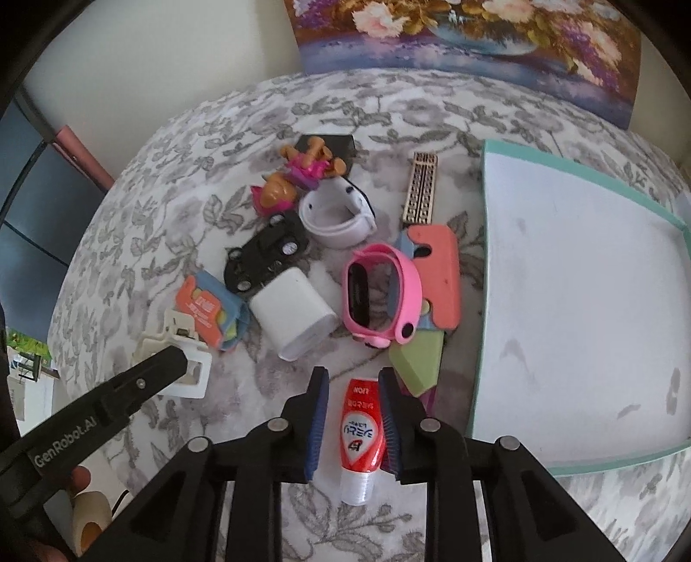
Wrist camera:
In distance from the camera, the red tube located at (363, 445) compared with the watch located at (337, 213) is closer.
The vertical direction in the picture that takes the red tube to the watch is up.
